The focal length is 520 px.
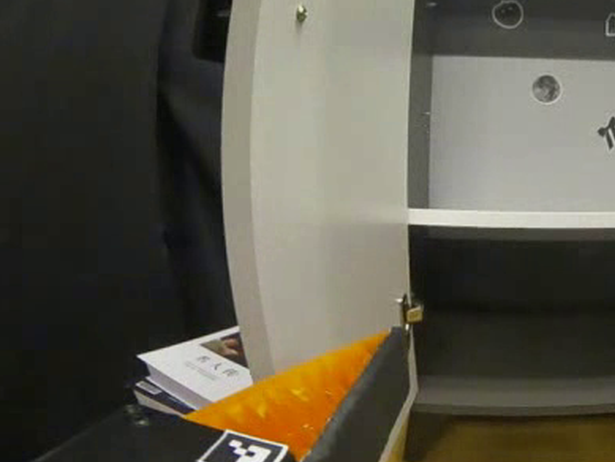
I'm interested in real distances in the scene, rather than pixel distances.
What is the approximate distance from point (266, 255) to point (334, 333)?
9.0 centimetres

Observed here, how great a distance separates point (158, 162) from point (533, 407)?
2.594 ft

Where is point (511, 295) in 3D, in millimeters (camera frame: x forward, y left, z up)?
(622, -257, -101)

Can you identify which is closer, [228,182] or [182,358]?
[228,182]

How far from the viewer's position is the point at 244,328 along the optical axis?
0.679 feet

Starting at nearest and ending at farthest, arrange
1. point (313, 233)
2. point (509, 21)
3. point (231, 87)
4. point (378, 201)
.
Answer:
1. point (231, 87)
2. point (313, 233)
3. point (378, 201)
4. point (509, 21)

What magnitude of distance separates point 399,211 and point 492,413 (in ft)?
0.73

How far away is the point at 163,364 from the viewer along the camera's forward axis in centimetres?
54.2

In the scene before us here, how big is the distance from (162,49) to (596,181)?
0.82 metres

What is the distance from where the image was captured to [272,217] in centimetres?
20.6

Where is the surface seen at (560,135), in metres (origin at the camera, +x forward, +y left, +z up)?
(0.561, -0.314, 0.133)

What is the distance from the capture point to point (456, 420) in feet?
1.90

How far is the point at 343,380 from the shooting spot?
0.14m

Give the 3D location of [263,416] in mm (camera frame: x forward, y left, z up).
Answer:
(119, 16, -51)

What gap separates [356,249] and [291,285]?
89 millimetres

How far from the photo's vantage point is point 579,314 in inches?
22.10

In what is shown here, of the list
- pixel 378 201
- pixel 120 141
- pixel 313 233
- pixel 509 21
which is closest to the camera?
pixel 313 233

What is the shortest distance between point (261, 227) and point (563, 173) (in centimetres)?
51.5

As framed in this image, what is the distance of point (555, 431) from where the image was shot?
1.680 ft

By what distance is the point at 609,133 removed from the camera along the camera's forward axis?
53.5 cm

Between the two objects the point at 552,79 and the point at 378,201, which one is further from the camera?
the point at 552,79

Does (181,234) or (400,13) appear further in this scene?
(181,234)

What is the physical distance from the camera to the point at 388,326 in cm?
37.0
